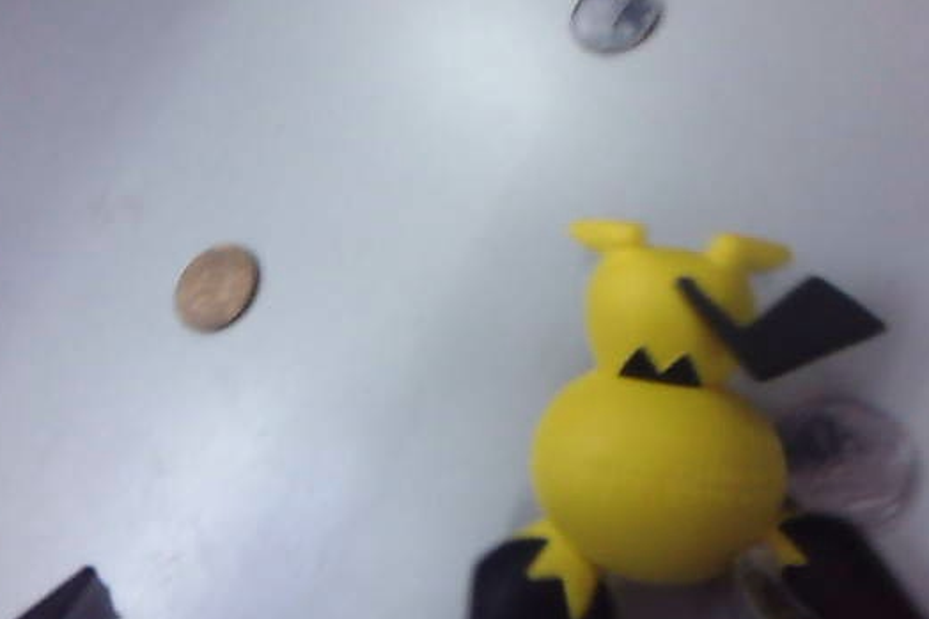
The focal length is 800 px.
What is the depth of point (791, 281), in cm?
13.2
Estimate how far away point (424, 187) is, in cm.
16.8
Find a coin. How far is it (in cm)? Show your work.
Pixel: (218, 284)
Opposite edges: (183, 320), (250, 254)
Span in pixels = sqrt((250 - 183)^2 + (320 - 254)^2) = 94 px
Physical span ≈ 2.0 cm
Distance = focal length * physical span / span in pixels = 800 * 2.0 / 94 = 17.0 cm
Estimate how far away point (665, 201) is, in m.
0.147
